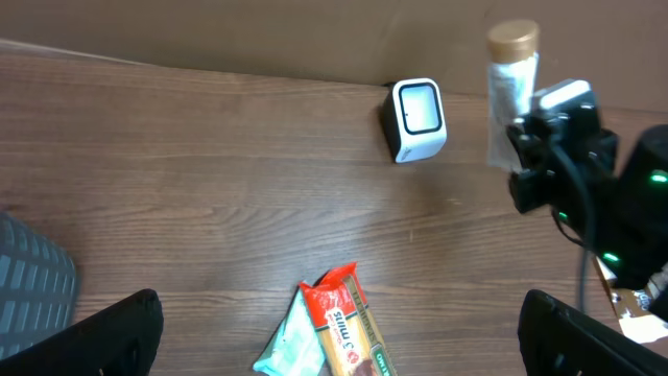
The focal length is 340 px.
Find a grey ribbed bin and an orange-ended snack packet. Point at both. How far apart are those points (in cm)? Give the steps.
Grey ribbed bin: pixel (38, 273), depth ≈ 34.2 cm
Orange-ended snack packet: pixel (344, 323), depth ≈ 47.6 cm
Gap in the image plane ≈ 33.3 cm
Depth gap = 47.6 - 34.2 = 13.4 cm
Total distance = √(gap in the image plane² + depth gap²) = √(33.3² + 13.4²) = 35.9 cm
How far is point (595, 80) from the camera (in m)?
0.68
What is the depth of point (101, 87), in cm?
55.2
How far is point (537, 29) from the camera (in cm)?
35.5
